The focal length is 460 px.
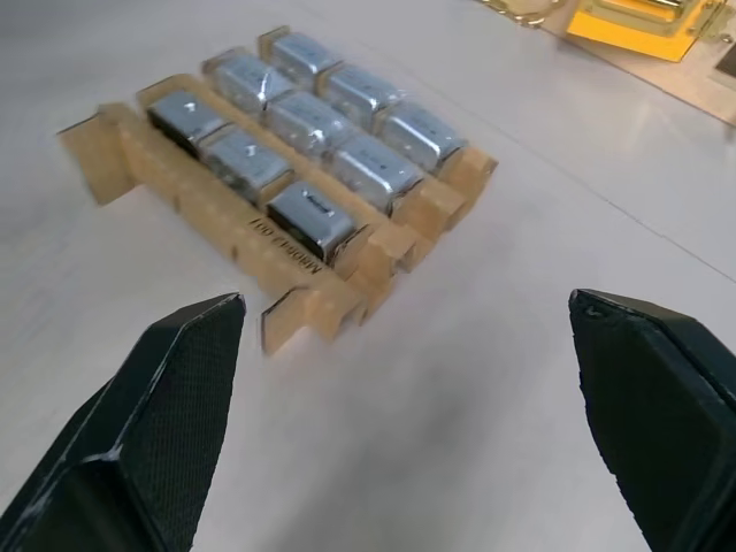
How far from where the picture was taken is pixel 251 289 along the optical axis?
251 mm

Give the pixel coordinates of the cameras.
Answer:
[301, 130]

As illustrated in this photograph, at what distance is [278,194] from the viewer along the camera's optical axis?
0.773ft

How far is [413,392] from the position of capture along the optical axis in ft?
0.76

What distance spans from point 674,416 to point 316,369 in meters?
0.18

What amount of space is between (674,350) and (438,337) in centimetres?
18.5

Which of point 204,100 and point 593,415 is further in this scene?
point 204,100

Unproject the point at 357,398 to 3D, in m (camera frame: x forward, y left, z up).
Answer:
(0.226, 0.002, -0.062)

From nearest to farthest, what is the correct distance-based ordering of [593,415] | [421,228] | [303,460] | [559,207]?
[593,415]
[303,460]
[421,228]
[559,207]

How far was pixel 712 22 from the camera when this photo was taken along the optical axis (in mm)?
373

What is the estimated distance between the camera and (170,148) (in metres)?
0.24

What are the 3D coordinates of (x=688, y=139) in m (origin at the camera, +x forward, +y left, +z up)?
(0.401, -0.290, 0.119)

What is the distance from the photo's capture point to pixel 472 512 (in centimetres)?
19.8

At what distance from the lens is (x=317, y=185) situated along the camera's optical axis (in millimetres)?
245

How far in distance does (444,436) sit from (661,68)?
1.311ft

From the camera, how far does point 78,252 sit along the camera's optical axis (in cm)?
24.7

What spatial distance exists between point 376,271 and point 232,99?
0.452 feet

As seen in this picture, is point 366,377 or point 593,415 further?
point 366,377
